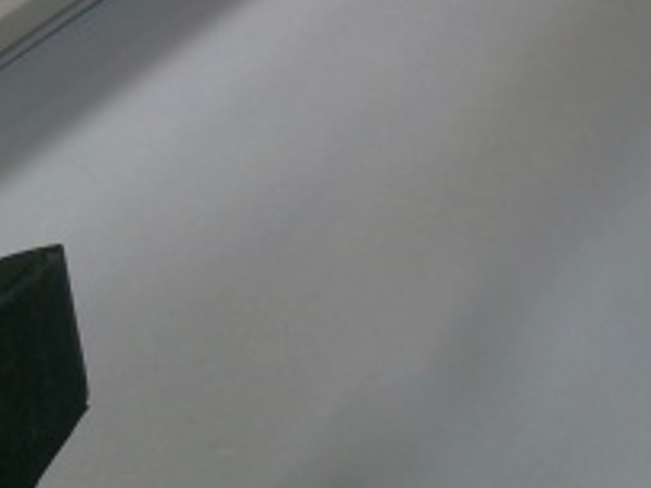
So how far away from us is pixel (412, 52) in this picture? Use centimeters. Seen from the camera, pixel (412, 52) lies at a depth of 22.2 cm.
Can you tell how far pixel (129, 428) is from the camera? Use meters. Measured from the camera, pixel (129, 428) is 0.152 m away.
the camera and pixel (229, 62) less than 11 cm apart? No.
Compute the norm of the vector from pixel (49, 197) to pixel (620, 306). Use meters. As the crow flies, pixel (49, 197) to pixel (620, 306) is 0.153 m.
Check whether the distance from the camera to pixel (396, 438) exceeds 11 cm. Yes.
